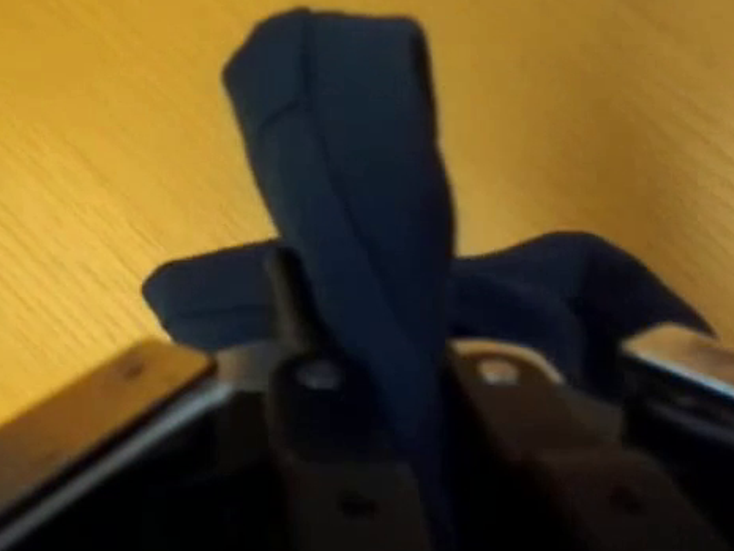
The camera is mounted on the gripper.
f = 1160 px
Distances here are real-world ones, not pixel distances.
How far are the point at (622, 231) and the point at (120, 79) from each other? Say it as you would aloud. two hundred two millimetres
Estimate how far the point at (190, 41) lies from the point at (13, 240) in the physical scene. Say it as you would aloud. one hundred twenty-five millimetres
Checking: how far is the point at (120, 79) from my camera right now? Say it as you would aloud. four hundred sixty-seven millimetres
